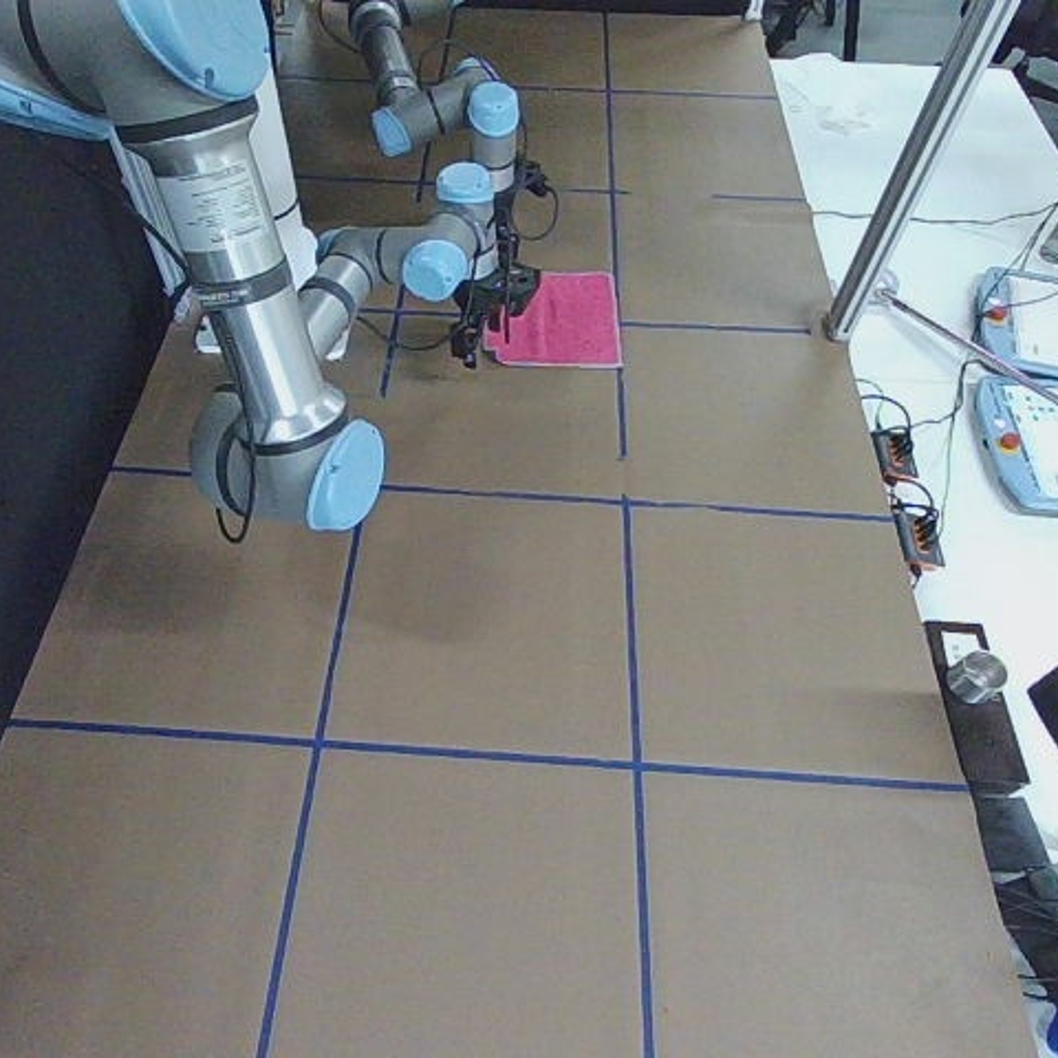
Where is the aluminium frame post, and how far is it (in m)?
(975, 36), 1.024 m
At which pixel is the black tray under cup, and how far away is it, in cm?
(990, 750), 105.5 cm
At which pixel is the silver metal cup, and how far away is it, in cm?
(977, 675), 108.4 cm
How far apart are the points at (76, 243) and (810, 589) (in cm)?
122.5
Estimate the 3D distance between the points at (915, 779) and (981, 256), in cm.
126.9
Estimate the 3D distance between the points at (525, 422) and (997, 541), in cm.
78.7
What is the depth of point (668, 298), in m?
1.50
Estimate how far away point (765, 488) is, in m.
1.25
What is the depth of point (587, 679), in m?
1.07
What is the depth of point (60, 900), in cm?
91.9
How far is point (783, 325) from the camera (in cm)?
145.8
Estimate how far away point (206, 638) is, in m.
1.10
